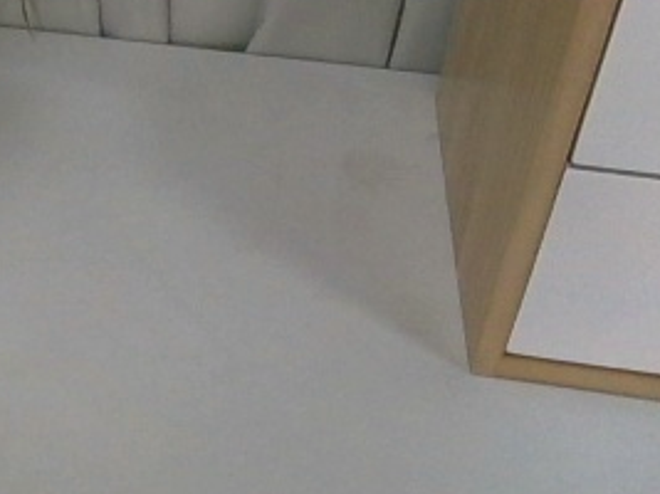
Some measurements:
Guess how far pixel [194, 109] is from the lens. Give it in mm.
Answer:
631 millimeters
Guess how far pixel [166, 342] is from the lens. Give it in mm.
Answer:
460 millimeters
Guess how far pixel [535, 188] is from the lens. Give it in mm.
Answer:
403 millimeters
Guess how far pixel [500, 191] is from the lens. Give it in mm.
Answer:
450 millimeters
